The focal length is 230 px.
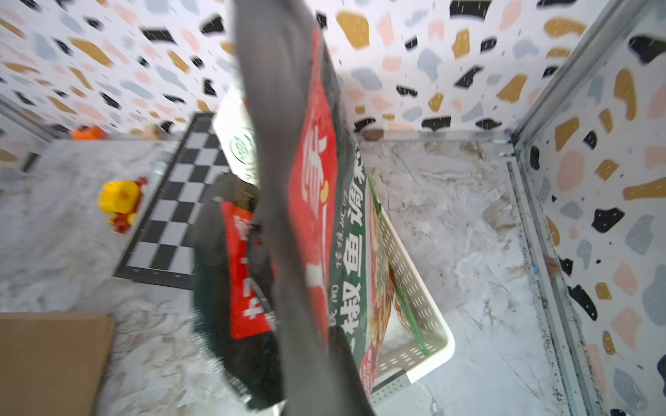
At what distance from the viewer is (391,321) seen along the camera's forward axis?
1.129 feet

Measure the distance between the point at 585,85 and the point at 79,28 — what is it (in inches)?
33.21

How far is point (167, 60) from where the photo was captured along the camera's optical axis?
17.57 inches

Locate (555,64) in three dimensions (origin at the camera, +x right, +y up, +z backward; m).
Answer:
(0.360, 0.209, -0.367)

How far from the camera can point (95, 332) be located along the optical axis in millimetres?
380

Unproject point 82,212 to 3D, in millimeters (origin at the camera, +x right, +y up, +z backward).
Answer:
(-539, -12, -510)

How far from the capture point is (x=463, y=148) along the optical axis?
0.46 meters

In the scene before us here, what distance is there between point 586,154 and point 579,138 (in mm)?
30

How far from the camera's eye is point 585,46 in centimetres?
33.1

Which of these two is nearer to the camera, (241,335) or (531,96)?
(241,335)

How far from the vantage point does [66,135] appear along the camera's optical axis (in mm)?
638

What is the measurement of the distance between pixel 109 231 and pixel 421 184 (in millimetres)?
631

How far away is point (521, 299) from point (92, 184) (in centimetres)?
87.2

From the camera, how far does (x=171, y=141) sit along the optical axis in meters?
0.57

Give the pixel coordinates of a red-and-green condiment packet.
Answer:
(317,187)

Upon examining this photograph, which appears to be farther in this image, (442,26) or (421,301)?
(442,26)

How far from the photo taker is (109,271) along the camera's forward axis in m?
0.44

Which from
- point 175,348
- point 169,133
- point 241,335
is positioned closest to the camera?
point 241,335
